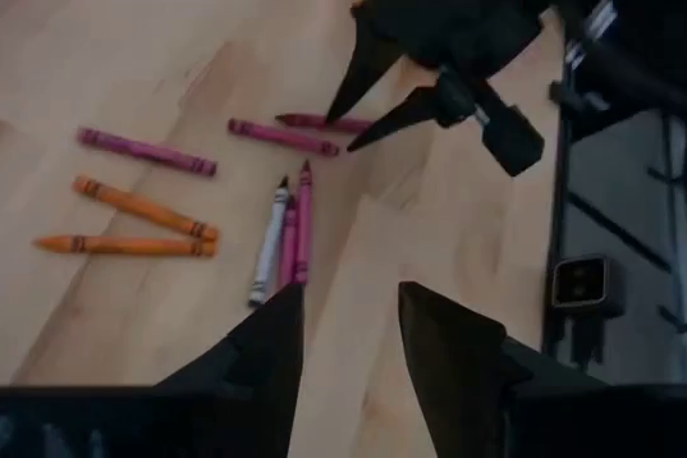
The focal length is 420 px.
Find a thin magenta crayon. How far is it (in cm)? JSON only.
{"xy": [306, 177], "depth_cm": 28.9}
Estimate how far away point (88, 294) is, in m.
0.218
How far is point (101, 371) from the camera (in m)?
0.210
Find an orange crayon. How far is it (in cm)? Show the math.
Position in the image: (127, 201)
Edge pixels: (75, 181), (218, 236)
Apparent span = √((218 - 75)² + (236 - 181)²) = 153 px
True span ≈ 8.4 cm
Distance from the camera = focal length × true span / apparent span = 420 × 8.4 / 153 = 23.1 cm
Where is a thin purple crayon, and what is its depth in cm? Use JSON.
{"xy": [308, 120], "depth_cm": 30.8}
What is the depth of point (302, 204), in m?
0.282
